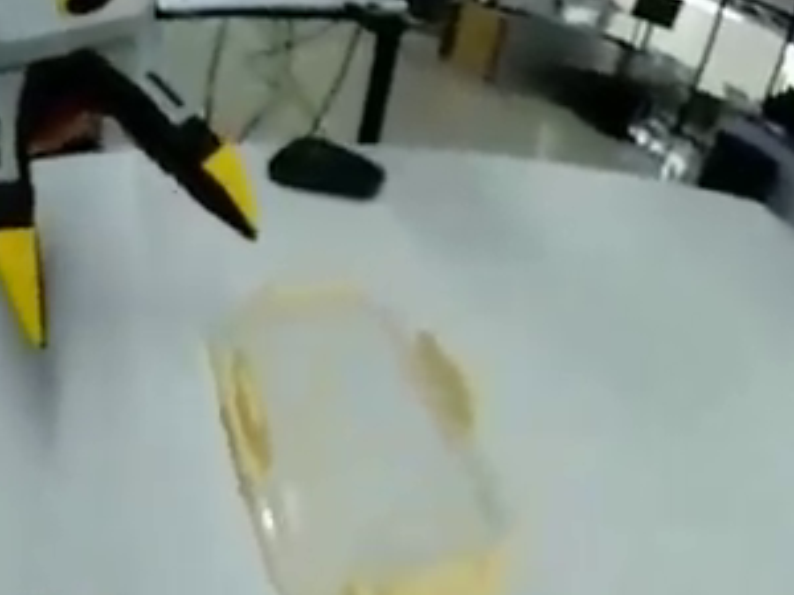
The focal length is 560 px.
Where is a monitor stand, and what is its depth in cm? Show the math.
Position in the image: (321, 162)
Edge pixels: (275, 155), (381, 181)
Apparent size = sqrt((381 - 275)**2 + (181 - 155)**2) = 109 px
Real size ~ 9.3 cm
Depth = focal length * real size / apparent size = 560 * 9.3 / 109 = 47.8 cm
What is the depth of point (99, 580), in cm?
19.0
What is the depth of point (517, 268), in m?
0.419
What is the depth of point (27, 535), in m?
0.195
